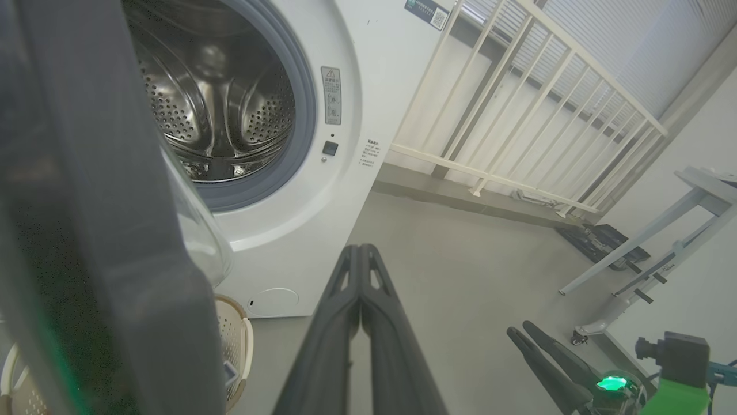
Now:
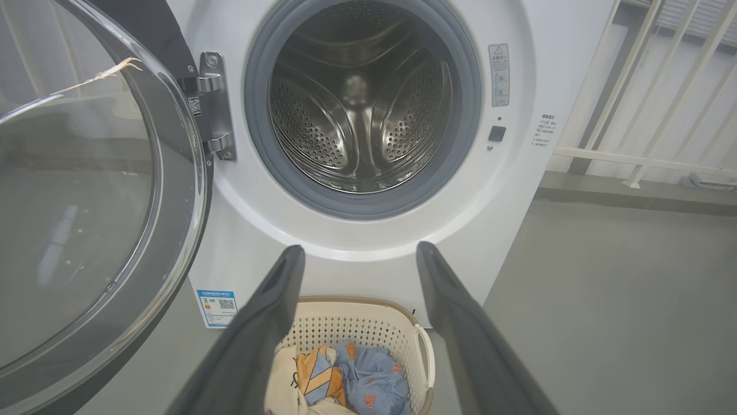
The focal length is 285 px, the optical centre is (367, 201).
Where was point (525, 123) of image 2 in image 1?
[354, 144]
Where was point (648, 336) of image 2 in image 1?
[455, 318]
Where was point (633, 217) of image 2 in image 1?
[470, 219]
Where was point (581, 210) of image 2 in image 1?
[434, 209]
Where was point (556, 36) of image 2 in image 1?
[381, 72]
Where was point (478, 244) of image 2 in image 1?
[312, 244]
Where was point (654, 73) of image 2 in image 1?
[503, 105]
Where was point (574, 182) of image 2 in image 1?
[433, 185]
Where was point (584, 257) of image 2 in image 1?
[424, 251]
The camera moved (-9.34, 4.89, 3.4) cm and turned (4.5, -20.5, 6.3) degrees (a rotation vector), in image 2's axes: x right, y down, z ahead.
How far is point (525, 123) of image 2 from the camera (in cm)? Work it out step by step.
Match in image 1: (354, 144)
Lens distortion: small
With the camera's turn undone = (354, 144) rotated by (-4.5, 20.5, -6.3) degrees = (453, 161)
Parallax in x = 453 − 525 = -72 px
Pixels from centre = 453 − 367 = 86 px
Depth = (focal length × move right − pixels from centre × move ahead) ÷ parallax = (285 × (-9.34) − 86 × 3.4) ÷ (-72) = (-2661.9 − 292.4) ÷ (-72) = -2954.3 ÷ (-72) = 41.0 cm
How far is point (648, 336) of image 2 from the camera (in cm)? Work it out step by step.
Match in image 1: (455, 318)
Lens distortion: too large to triangulate
Estimated depth ≈ 67.4 cm
